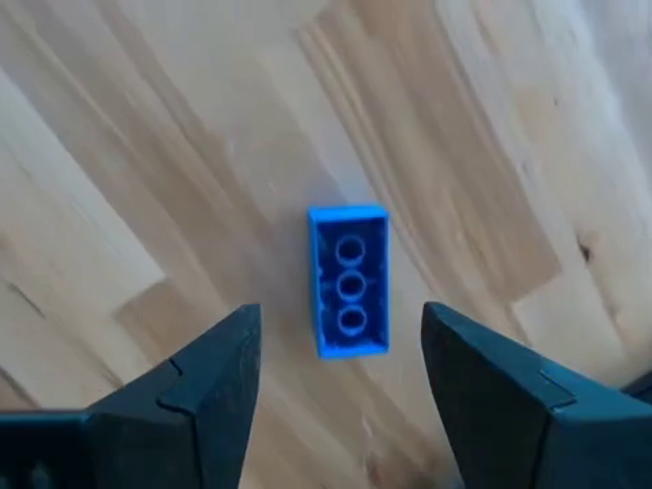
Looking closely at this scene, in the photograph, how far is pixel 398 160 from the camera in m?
0.21

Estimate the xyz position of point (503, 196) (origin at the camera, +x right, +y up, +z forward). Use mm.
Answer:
(88, 24, 223)

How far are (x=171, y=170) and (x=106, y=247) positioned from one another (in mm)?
46

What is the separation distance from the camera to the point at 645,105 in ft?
0.73

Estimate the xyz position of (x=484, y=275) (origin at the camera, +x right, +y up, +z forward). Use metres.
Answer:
(0.082, -0.016, 0.232)

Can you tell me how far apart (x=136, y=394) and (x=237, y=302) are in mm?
151

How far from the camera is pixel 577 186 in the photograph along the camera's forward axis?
0.23 meters

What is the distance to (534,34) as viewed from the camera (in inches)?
8.05

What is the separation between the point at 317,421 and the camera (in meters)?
0.24

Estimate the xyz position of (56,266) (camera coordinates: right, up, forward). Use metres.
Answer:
(-0.122, -0.010, 0.191)

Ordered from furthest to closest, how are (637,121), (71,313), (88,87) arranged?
(637,121), (71,313), (88,87)

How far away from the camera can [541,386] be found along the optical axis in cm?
6.6

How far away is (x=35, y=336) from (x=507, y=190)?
0.24 m

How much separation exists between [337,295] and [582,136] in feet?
0.48

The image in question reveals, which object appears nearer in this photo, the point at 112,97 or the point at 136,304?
the point at 112,97

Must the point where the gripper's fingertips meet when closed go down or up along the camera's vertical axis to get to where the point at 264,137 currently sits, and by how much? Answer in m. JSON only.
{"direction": "up", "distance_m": 0.066}

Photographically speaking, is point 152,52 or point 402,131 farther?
point 402,131

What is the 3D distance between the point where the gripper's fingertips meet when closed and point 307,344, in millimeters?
120

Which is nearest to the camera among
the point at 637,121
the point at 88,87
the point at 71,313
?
the point at 88,87

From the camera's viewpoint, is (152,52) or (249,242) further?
(249,242)

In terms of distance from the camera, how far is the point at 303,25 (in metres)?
0.18

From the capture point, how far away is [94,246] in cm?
19.2

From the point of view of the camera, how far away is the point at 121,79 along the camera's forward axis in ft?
0.58

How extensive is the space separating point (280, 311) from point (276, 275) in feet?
0.06

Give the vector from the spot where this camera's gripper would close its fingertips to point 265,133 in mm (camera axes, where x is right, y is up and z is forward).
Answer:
(-32, 68, 84)

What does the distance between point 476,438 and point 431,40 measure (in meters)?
0.17

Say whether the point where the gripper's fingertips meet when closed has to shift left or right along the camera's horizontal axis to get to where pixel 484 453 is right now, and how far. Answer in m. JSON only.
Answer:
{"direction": "right", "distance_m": 0.022}
